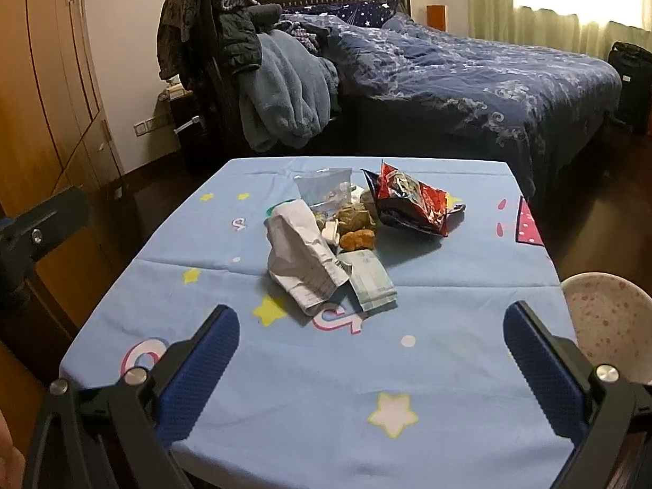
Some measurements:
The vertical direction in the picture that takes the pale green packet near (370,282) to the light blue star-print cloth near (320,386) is down.
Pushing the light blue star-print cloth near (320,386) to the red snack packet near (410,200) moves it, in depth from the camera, farther
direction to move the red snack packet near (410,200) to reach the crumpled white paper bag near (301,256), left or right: left
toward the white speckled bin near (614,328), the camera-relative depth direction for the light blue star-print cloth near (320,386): farther
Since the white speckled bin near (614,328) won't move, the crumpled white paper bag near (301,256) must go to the right in the image to meet it.
